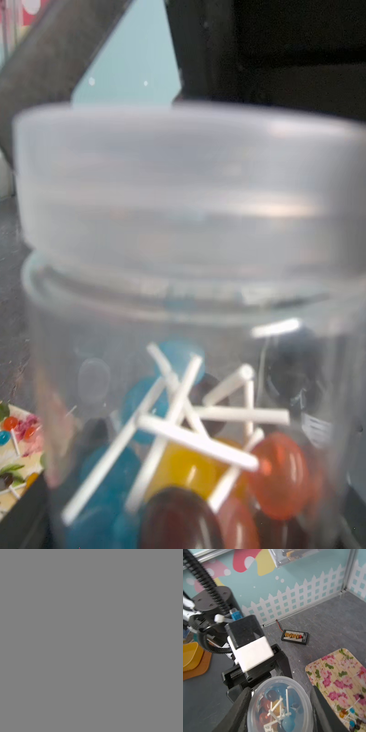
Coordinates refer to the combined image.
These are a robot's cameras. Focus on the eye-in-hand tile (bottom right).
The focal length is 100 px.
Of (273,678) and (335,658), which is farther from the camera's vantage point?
(335,658)

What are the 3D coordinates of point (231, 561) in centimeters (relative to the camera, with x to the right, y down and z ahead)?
(-20.1, -34.9, 48.3)

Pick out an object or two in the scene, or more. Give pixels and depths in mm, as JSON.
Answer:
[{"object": "flowered tray", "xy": [340, 669], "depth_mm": 429}]

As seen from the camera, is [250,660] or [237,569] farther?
[237,569]

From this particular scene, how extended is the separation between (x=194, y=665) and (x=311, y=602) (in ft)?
2.874

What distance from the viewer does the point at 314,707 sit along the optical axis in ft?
0.225

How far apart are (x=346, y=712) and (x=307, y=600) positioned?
65.1 centimetres

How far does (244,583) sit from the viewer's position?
22.19 inches

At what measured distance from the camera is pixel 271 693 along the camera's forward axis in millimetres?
94

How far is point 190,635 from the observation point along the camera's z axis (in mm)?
782

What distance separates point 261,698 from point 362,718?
1.414 feet

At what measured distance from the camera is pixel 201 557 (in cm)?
43.6

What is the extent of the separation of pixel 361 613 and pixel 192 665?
101.4 cm

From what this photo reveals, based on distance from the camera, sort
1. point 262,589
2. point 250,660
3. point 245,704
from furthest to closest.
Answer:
point 262,589 → point 250,660 → point 245,704

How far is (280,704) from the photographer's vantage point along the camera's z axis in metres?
0.090

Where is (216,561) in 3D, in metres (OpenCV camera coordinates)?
(-0.265, -0.338, 0.471)

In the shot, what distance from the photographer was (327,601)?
26.74 inches

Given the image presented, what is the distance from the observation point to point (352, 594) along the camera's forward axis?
25.88 inches
